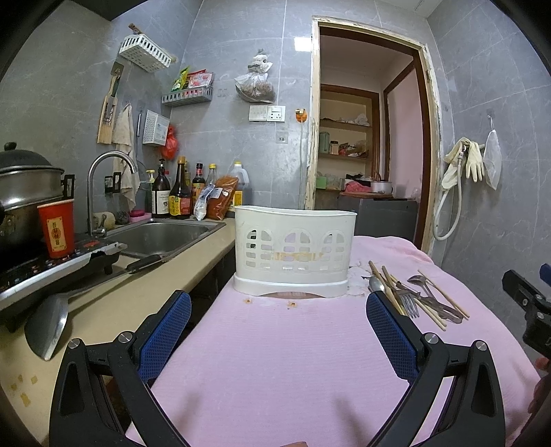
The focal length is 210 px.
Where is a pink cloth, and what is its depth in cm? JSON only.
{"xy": [276, 361], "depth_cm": 18.2}
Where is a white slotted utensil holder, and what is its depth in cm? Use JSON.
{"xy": [295, 253], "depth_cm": 29.6}
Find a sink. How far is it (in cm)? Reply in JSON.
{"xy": [162, 237], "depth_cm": 76.7}
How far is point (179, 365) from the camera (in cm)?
15.7
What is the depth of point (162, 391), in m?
0.121
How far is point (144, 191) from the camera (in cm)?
81.9
